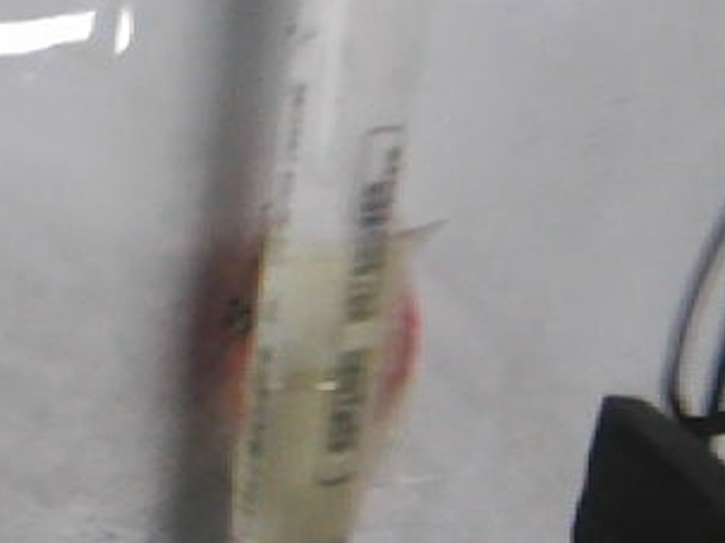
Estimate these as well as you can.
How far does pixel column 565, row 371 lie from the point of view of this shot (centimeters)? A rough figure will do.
20
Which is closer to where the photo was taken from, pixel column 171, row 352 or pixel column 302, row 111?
pixel column 302, row 111
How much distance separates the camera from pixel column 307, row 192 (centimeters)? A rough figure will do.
13
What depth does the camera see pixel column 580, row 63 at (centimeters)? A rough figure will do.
18
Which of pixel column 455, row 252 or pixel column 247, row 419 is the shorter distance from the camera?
pixel column 247, row 419
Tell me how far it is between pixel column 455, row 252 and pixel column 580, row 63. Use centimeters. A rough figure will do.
3
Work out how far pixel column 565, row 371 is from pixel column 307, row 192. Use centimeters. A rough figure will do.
8
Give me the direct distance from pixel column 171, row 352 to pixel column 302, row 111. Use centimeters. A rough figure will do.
4
